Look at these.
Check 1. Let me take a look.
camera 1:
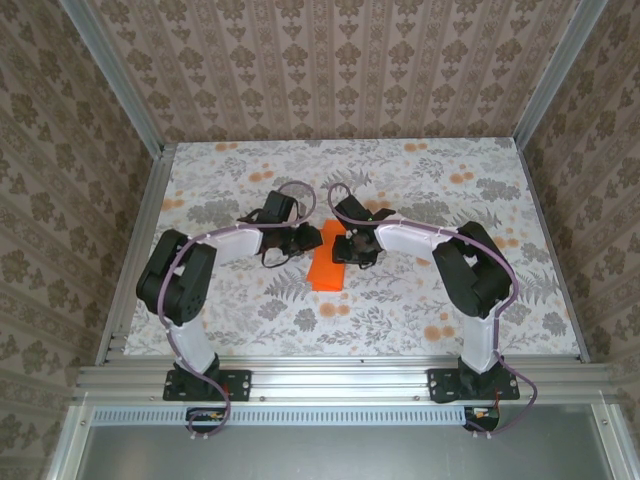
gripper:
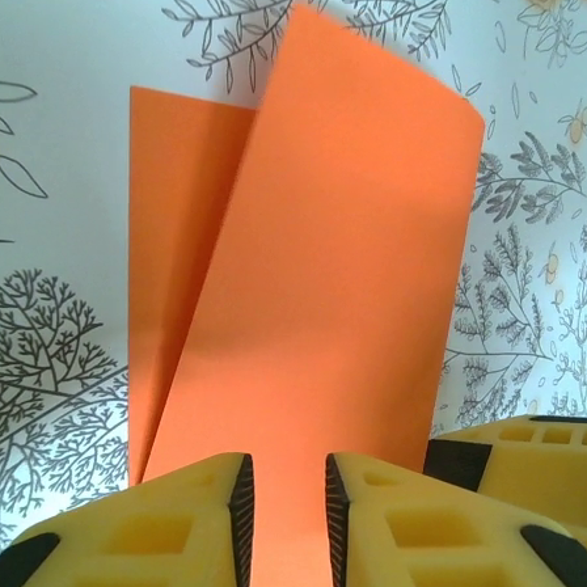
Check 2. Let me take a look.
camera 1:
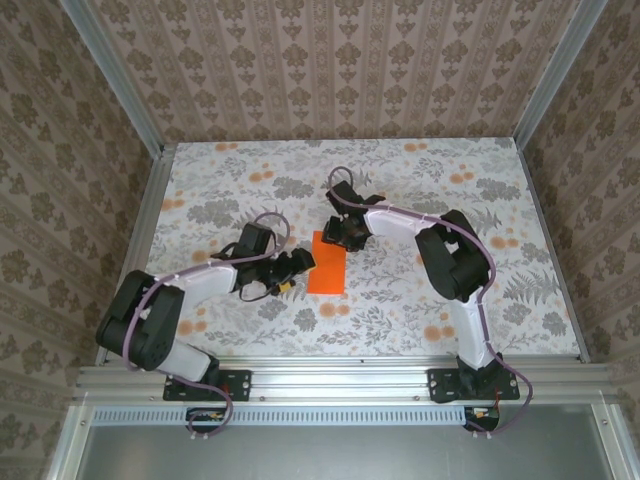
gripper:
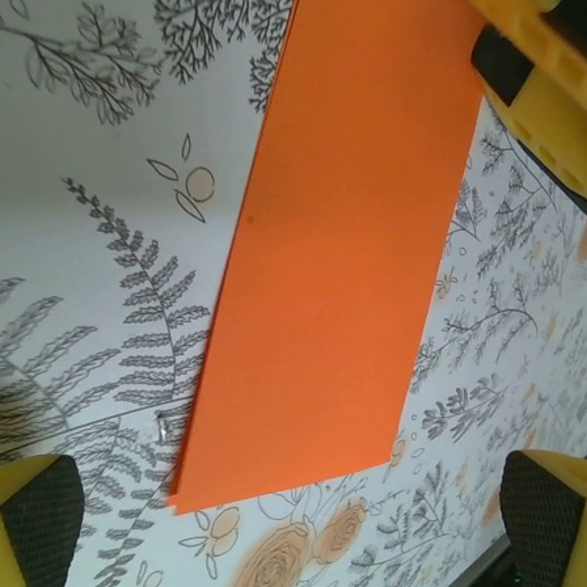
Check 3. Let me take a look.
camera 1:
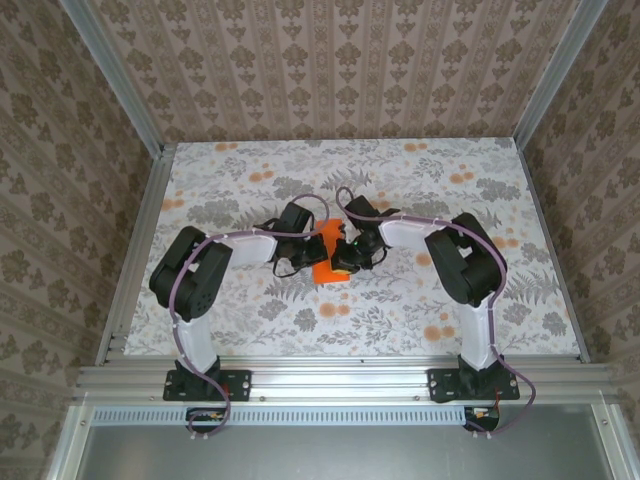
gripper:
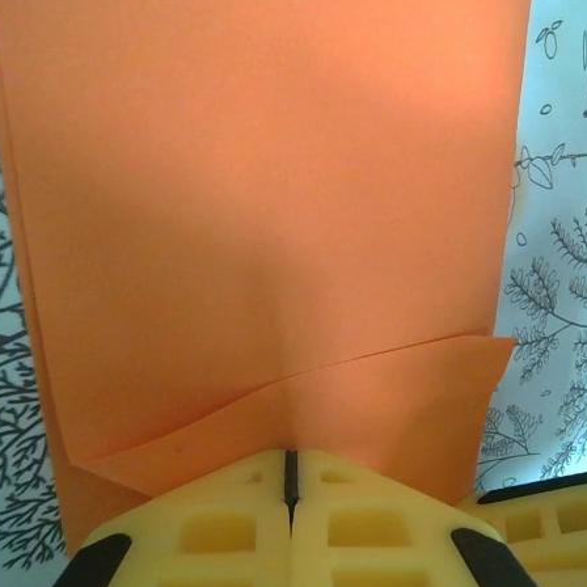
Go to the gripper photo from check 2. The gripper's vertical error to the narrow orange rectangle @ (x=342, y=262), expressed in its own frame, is 12mm up.
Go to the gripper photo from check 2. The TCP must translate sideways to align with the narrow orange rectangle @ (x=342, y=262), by 16mm to the right.
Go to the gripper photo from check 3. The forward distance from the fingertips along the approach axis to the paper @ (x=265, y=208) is 9mm.
